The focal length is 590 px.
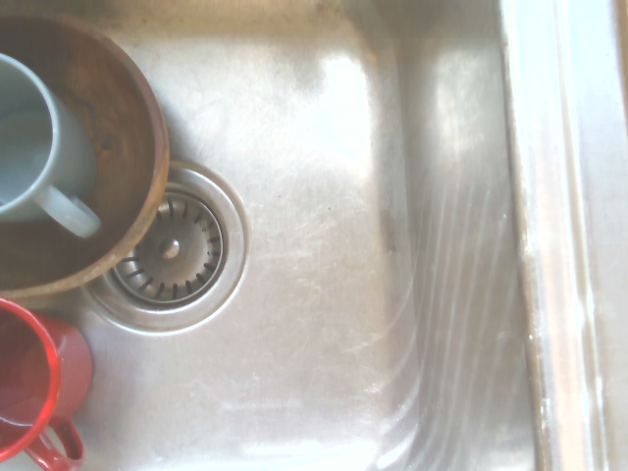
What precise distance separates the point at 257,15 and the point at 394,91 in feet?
0.353

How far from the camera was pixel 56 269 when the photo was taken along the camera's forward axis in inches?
14.80

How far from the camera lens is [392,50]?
0.394 m

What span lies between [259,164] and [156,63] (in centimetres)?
9.8

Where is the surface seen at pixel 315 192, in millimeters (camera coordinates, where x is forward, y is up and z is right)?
(401, 25, 0)

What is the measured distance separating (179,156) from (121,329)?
120 mm

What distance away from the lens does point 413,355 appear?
395 millimetres

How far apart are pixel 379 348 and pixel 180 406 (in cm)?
13.5

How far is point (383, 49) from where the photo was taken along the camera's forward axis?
1.310 feet

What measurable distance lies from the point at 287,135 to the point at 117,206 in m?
0.120

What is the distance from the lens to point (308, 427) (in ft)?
1.275

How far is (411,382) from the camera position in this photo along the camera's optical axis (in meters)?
0.394

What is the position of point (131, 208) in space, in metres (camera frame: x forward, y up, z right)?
(0.379, 0.014, -0.116)

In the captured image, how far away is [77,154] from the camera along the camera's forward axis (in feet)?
1.126

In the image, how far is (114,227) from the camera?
0.379m

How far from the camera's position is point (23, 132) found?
380mm

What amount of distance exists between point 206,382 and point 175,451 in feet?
0.157

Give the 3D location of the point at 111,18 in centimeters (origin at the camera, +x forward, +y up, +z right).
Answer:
(40.5, 14.3, -13.7)
